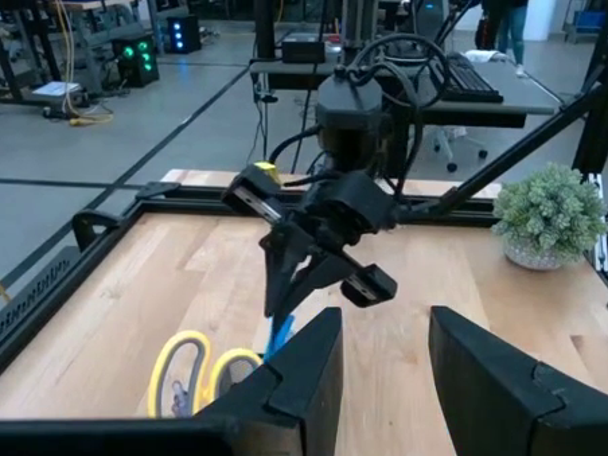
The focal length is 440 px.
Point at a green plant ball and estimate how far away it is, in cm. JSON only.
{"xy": [553, 215], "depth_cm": 55.4}
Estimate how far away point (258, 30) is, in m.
1.129
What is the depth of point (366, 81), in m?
0.398
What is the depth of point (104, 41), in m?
4.337
